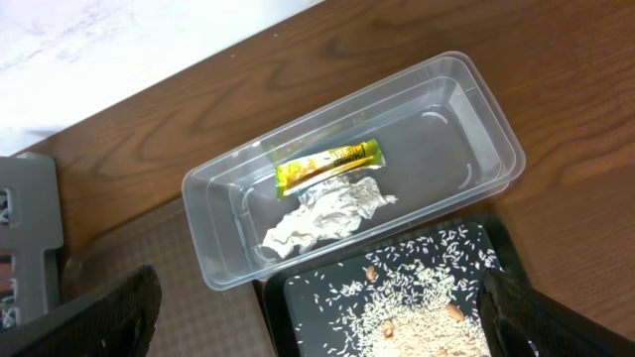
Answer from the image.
At what distance from the camera does point (371, 75) appear? I need it in cm. Leave out the unit.
42.6

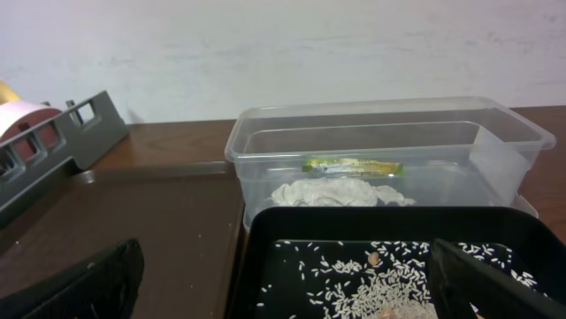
At what distance from the camera does point (523, 50) appear? I need it in cm. Leave out the unit.
52.6

